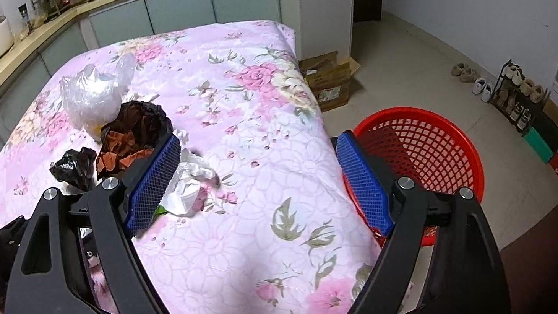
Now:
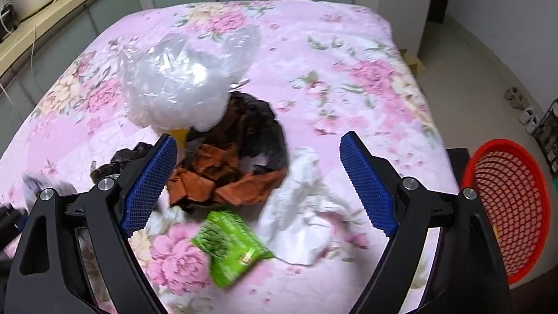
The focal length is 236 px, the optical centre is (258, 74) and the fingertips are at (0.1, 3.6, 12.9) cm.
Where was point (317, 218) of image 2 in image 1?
[193, 180]
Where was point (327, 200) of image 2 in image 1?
[199, 166]
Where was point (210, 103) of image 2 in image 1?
[106, 101]
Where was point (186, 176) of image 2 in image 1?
[104, 155]
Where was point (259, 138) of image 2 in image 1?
[158, 133]
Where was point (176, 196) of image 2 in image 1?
[99, 170]
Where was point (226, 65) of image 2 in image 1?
[116, 79]
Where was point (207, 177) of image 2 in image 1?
[114, 152]
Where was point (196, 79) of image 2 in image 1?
[98, 89]
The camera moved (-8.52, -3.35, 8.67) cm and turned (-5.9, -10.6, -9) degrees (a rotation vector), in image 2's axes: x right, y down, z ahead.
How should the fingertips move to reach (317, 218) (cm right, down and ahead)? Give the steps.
Match in image 1: (193, 180)
Lens distortion: too large to triangulate
Depth ≈ 15.1 cm
Right of the camera ≈ 4.5 cm
Down from the camera ≈ 10.9 cm
Offset = (right, down, depth) - fingertips = (4.5, 10.9, 15.1) - (0.1, 3.6, 12.9) = (4.4, 7.3, 2.2) cm
Between the fingers? no
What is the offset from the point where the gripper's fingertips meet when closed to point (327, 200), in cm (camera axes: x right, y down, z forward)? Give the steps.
Match in image 1: (199, 166)
Lens distortion: too large to triangulate
Depth ≈ 15.6 cm
Right of the camera ≈ 5.2 cm
Down from the camera ≈ 9.6 cm
Offset = (right, down, depth) - fingertips = (5.2, 9.6, 15.6) - (0.1, 3.6, 12.9) = (5.1, 6.0, 2.7) cm
Between the fingers? no
